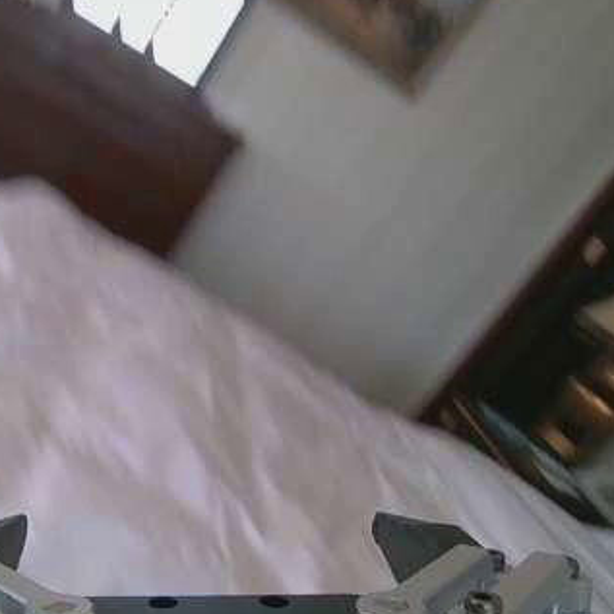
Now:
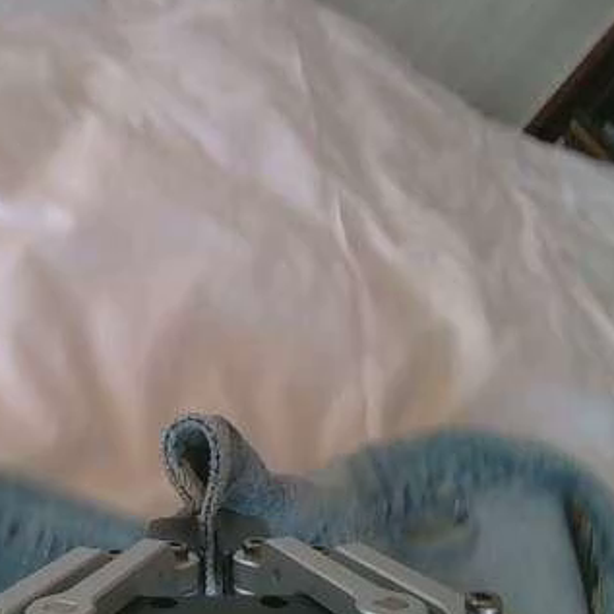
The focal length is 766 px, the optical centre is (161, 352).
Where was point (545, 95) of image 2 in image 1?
[443, 367]
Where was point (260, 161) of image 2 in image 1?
[167, 472]
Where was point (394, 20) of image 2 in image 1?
[312, 298]
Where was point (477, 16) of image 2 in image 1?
[381, 300]
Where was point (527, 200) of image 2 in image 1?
[389, 485]
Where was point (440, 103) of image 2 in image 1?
[327, 399]
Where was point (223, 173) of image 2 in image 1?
[139, 484]
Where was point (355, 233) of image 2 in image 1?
[232, 527]
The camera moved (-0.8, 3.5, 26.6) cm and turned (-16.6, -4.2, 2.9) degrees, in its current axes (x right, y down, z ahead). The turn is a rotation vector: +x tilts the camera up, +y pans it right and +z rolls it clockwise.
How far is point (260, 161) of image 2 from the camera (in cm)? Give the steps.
Match in image 1: (167, 472)
Lens distortion: small
With the camera's turn undone = (167, 472) rotated by (16.6, 4.2, -2.9) degrees = (224, 247)
Shift in y = 247 − 161 = 86 px
Pixels from centre = 247 − 352 = -105 px
Depth = (focal length × move down − pixels from centre × move ahead) / shift = (766 × 3.5 − (-105) × 26.6) / 86 = (2681 − (-2793)) / 86 = 5474 / 86 = 63.7 cm
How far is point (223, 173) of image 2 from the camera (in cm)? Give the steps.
Match in image 1: (139, 484)
Lens distortion: small
With the camera's turn undone = (139, 484) rotated by (16.6, 4.2, -2.9) degrees = (197, 260)
Shift in y = 260 − 173 = 87 px
Pixels from centre = 260 − 352 = -92 px
Depth = (focal length × move down − pixels from centre × move ahead) / shift = (766 × 3.5 − (-92) × 26.6) / 87 = (2681 − (-2447.2)) / 87 = 5128.2 / 87 = 58.9 cm
